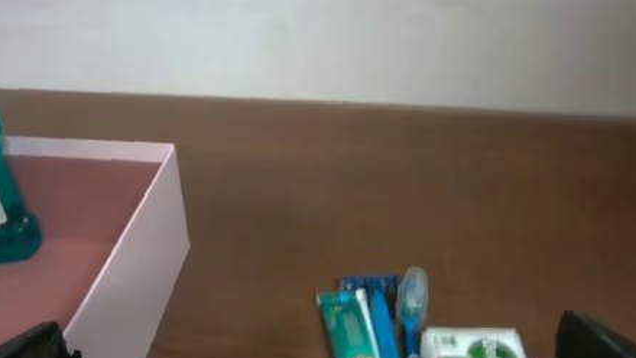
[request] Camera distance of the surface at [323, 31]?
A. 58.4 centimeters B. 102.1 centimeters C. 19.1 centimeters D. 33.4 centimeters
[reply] A. 58.4 centimeters
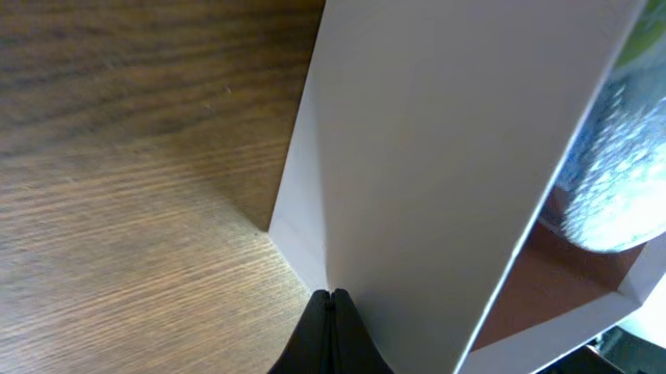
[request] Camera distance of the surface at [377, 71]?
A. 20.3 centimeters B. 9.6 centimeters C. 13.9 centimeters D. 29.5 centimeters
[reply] B. 9.6 centimeters
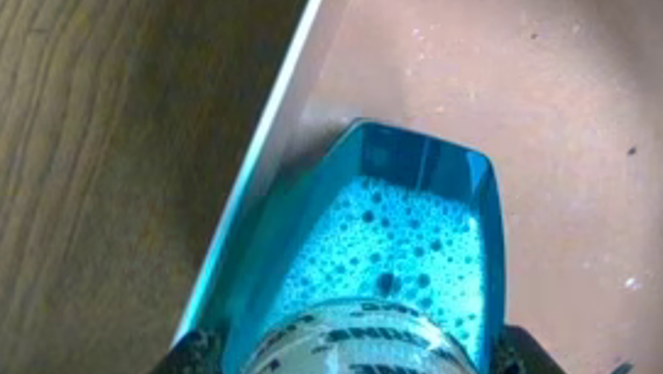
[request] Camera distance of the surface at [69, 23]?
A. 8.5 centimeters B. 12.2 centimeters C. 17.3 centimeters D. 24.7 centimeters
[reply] D. 24.7 centimeters
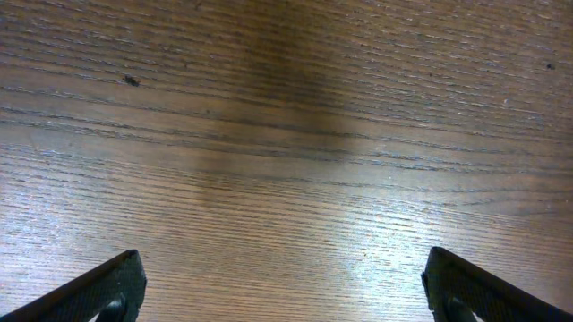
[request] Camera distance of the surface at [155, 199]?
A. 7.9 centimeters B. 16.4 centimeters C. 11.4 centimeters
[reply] C. 11.4 centimeters
